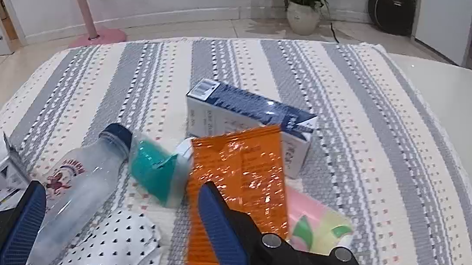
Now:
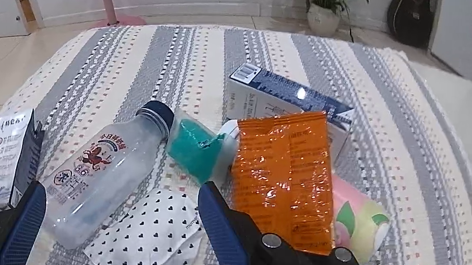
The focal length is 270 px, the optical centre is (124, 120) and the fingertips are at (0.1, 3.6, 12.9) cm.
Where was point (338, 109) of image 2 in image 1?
[300, 118]
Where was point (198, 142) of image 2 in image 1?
[153, 163]
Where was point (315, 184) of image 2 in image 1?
[269, 200]
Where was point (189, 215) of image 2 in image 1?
[146, 233]
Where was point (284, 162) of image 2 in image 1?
[235, 180]
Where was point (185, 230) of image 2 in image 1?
[143, 248]
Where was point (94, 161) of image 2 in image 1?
[56, 186]
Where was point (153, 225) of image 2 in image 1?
[113, 244]
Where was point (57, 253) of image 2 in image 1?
out of view
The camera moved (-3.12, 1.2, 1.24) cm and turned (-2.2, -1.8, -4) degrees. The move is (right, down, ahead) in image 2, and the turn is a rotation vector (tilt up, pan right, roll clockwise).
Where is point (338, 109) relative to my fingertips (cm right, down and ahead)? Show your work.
Match in image 1: (300, 118)
Lens distortion: too large to triangulate
Estimated depth ≈ 18.9 cm
Right of the camera ≈ 19.6 cm
Down from the camera ≈ -1.0 cm
Offset = (right, down, depth) − fingertips = (19.6, -1.0, 18.9) − (0.1, 3.6, 12.9) = (19.5, -4.6, 6.0) cm
Is that point where the fingertips would close? no
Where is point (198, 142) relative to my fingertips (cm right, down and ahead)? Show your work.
Match in image 1: (153, 163)
Lens distortion: small
With the camera's turn undone = (153, 163) rotated by (2.2, 1.8, 4) degrees = (159, 155)
Parallax in x = 159 − 198 = -39 px
Pixels from centre = 159 − 124 = 35 px
Depth = (focal length × move right − pixels from centre × move ahead) / parallax = (270 × (-3.12) − 35 × 1.24) / (-39) = (-842.4 − 43.4) / (-39) = -885.8 / (-39) = 22.7 cm
Right of the camera ≈ 6.4 cm
Down from the camera ≈ 1.8 cm
Offset = (right, down, depth) − fingertips = (6.4, 1.8, 22.7) − (0.1, 3.6, 12.9) = (6.3, -1.8, 9.8) cm
Is that point where the fingertips would close? no
